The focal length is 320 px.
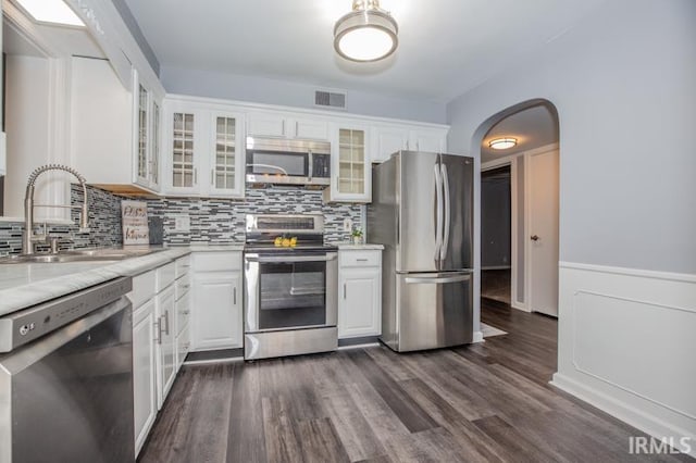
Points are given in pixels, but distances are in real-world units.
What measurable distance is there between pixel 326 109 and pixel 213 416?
2818 millimetres

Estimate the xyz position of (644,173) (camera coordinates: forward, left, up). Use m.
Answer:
(1.81, -1.67, 0.33)

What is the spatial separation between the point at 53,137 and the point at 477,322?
3.65m

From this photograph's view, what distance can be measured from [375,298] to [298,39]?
89.9 inches

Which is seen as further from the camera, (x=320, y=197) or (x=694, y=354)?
(x=320, y=197)

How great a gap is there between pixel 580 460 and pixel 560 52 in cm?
257

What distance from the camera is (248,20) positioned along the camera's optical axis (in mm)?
2258

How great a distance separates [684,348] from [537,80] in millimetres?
2012

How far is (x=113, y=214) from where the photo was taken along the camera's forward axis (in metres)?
2.55

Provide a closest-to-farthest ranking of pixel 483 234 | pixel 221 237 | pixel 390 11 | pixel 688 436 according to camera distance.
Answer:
pixel 688 436
pixel 390 11
pixel 221 237
pixel 483 234

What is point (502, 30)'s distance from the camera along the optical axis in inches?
92.5

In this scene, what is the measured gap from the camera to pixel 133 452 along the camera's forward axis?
4.25 feet

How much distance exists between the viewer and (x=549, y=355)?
2799 millimetres

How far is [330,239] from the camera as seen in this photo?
3.45 m

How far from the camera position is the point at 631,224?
6.15 feet

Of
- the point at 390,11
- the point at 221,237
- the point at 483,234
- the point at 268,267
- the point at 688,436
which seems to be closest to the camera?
the point at 688,436

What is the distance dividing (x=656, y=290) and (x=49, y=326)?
2.59 metres

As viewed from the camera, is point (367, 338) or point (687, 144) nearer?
point (687, 144)

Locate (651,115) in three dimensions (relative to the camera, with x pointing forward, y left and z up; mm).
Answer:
(1785, -1686, 642)

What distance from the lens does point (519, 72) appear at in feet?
8.95

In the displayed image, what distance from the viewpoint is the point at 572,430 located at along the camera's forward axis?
1.75m

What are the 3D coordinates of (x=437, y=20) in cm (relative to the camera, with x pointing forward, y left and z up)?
(222, -62, 146)

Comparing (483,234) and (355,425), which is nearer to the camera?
(355,425)
